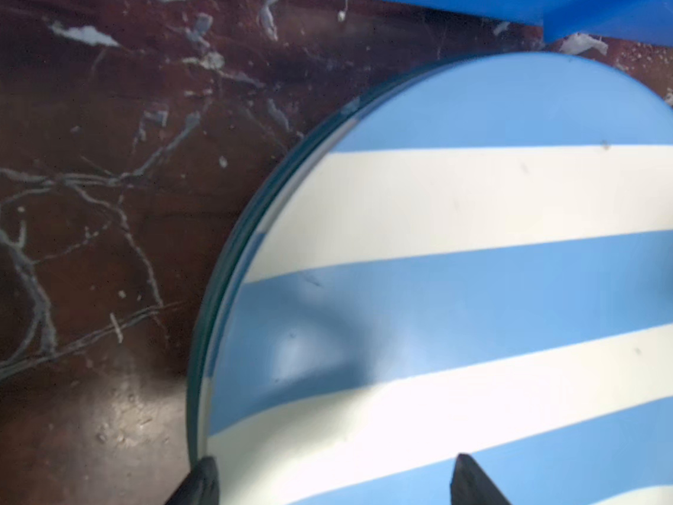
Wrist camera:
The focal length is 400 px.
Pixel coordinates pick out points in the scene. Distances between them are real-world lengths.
[INFO] d(the spot at column 608, row 226, the spot at column 163, row 150): 6 inches
[INFO] the spot at column 655, row 52 or the spot at column 641, row 360 farther away: the spot at column 655, row 52
[INFO] the spot at column 608, row 226-the spot at column 338, row 375 closer to camera: the spot at column 338, row 375
[INFO] estimated depth of the spot at column 158, row 325: 5 inches
[INFO] depth of the spot at column 163, row 150: 5 inches
[INFO] the spot at column 269, row 369 camera distance: 4 inches
